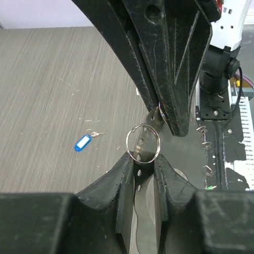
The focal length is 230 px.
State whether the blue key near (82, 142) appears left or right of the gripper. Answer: For the blue key near (82, 142), it's left.
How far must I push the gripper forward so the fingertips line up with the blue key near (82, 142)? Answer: Approximately 24.3 cm.
